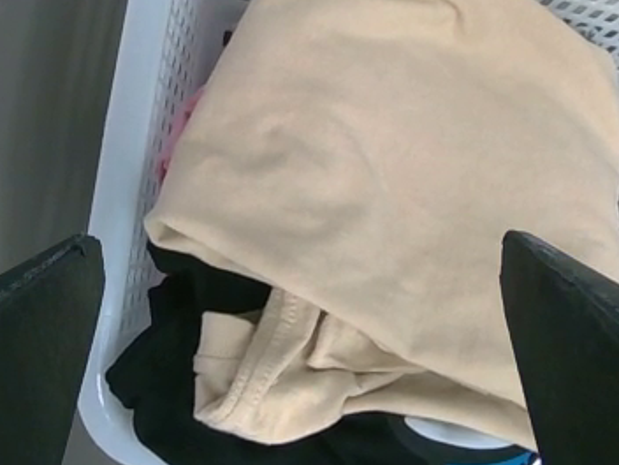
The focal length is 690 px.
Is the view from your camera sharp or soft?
The image is somewhat soft and grainy, but the main shapes are still clear.
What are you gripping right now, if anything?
Nothing; the jaws are open
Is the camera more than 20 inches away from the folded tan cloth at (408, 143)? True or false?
False.
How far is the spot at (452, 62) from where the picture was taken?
Approx. 13.1 inches.
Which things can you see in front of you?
white basket, tan cloth, black cloth, something pink, gripper fingers
